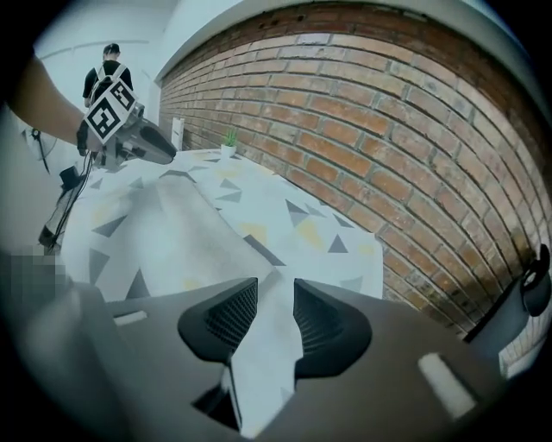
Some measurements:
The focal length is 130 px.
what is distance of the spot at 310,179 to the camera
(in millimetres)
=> Roughly 405 millimetres
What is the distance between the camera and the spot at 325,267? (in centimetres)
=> Roughly 21 centimetres
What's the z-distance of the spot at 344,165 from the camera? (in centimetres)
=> Roughly 33 centimetres
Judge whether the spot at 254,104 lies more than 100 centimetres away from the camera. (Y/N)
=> N
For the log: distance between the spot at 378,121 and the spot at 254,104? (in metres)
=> Roughly 0.44 metres
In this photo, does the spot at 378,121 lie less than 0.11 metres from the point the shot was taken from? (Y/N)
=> N
